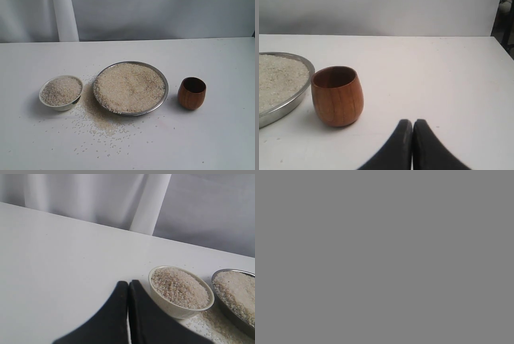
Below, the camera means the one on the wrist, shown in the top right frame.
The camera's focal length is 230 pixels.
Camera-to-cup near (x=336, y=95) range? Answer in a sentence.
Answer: The z-distance from the camera to the cup near (x=336, y=95) is 325 mm.
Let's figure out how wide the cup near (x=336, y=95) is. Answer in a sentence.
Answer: To fit around the cup near (x=336, y=95), the fingers should spread 71 mm.
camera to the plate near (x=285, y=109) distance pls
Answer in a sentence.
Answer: The z-distance from the camera to the plate near (x=285, y=109) is 364 mm.
